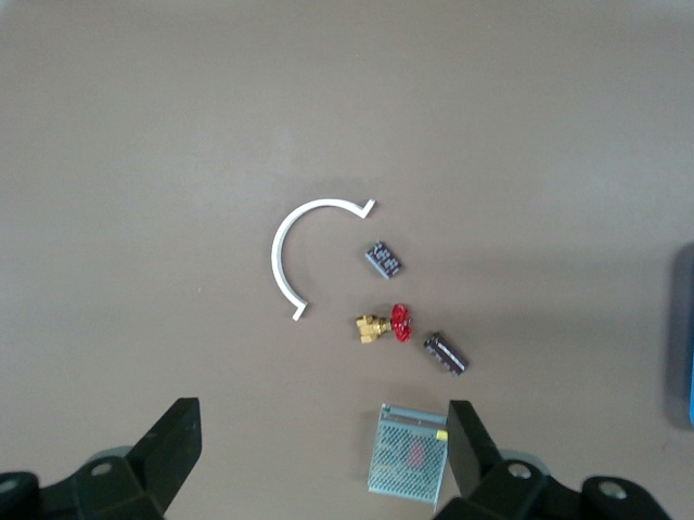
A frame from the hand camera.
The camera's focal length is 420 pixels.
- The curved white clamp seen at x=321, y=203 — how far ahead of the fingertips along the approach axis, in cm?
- Around 43 cm to go.
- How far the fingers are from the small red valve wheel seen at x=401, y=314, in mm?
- About 407 mm from the small red valve wheel seen at x=401, y=314.
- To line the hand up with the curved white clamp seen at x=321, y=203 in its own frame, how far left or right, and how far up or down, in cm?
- The alignment correction needed for the curved white clamp seen at x=321, y=203 in gripper coordinates is 3 cm left and 11 cm up.
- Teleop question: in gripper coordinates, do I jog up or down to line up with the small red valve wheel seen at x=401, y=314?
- For pointing at the small red valve wheel seen at x=401, y=314, the required vertical shift in the tool frame is down.
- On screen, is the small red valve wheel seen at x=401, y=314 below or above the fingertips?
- In the picture, the small red valve wheel seen at x=401, y=314 is above the fingertips.
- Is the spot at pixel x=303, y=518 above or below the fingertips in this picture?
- The spot at pixel x=303, y=518 appears below the fingertips in the picture.
